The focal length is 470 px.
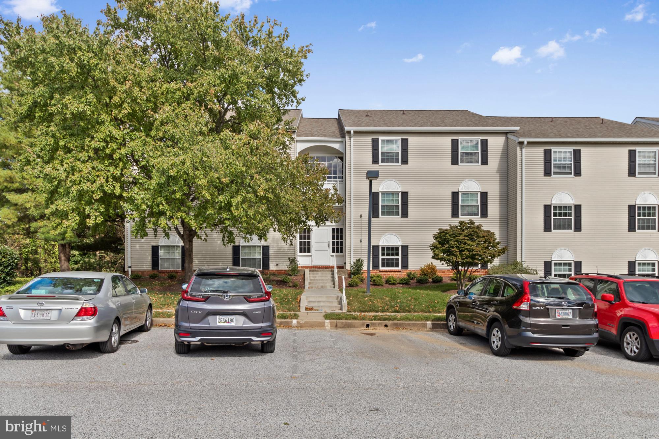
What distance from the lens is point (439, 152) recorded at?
25828 millimetres

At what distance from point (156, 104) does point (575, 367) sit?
51.6 ft

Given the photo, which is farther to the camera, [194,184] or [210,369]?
[194,184]

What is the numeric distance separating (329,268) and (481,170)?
991 cm

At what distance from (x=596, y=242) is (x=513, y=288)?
749 inches

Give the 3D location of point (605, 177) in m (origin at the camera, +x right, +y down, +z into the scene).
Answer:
(14.83, -2.29, 25.33)

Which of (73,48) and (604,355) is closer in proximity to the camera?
(604,355)

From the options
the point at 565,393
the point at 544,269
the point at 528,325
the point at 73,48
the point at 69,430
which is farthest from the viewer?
the point at 544,269

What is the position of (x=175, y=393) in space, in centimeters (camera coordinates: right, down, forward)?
(-209, 235, 638)

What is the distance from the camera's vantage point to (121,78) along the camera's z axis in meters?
16.5

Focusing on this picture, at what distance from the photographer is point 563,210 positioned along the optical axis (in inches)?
999

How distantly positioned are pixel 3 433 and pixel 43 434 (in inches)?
16.4

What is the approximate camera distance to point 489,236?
2047cm

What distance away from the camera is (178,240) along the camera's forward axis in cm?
2566

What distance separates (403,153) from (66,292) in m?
19.8

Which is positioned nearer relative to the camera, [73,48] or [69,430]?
[69,430]

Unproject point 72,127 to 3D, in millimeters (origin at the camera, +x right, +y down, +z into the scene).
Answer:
(-9428, -3375, 17281)

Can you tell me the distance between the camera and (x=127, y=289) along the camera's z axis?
10.4m

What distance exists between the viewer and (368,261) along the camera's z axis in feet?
59.9

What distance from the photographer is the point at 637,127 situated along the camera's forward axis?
87.4 feet

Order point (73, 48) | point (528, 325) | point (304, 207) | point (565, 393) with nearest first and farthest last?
point (565, 393)
point (528, 325)
point (73, 48)
point (304, 207)

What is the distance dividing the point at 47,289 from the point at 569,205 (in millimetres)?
24714

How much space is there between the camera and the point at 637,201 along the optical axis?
994 inches
